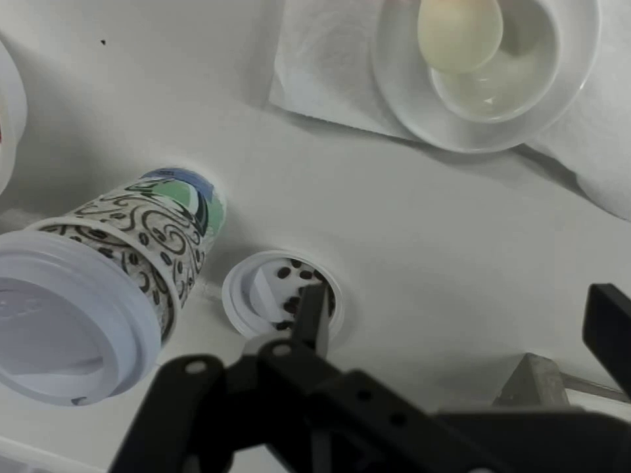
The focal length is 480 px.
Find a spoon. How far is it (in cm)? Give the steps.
Position in the image: (460, 23)
Endpoints: (418, 37), (501, 37)
Size in pixels = 501 - 418 = 83 px
Actual size ≈ 3.5 cm
Depth = focal length · actual size / size in pixels = 480 · 3.5 / 83 = 20.2 cm
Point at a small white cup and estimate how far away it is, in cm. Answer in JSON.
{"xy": [489, 94], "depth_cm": 26.3}
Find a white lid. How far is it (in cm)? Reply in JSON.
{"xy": [57, 324], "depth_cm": 21.1}
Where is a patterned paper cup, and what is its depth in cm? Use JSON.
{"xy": [150, 224], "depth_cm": 24.9}
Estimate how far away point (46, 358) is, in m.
0.22
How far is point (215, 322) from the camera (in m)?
0.40
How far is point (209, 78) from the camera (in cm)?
30.1
